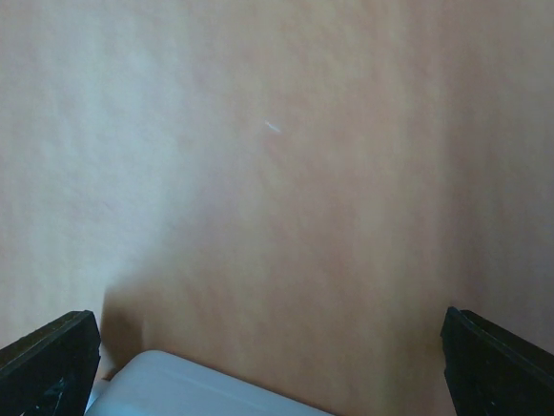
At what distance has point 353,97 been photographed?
3.77 inches

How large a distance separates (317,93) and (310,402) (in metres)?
0.08

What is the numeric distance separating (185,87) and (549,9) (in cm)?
9.4

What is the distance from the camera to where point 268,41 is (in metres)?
0.10

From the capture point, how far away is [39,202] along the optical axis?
10.0 cm

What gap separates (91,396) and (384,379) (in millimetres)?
78

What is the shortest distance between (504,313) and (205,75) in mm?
99

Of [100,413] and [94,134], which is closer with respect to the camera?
[100,413]

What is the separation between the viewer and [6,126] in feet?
0.32

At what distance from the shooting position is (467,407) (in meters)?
0.08

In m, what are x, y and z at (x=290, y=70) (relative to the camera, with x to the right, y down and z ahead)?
(0.003, -0.035, 0.096)

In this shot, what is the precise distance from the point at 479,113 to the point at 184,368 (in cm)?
9.8

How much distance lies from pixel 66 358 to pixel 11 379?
1.7 centimetres

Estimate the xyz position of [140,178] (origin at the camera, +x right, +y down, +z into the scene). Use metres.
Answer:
(-0.036, -0.008, 0.098)

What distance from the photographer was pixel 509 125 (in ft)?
0.31

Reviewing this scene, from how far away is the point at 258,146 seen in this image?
0.10 metres

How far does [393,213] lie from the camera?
0.320 feet

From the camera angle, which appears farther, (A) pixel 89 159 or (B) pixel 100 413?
(A) pixel 89 159

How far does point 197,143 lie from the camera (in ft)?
0.32

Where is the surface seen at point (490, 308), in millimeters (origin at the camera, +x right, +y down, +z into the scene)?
(55, 26, 99)
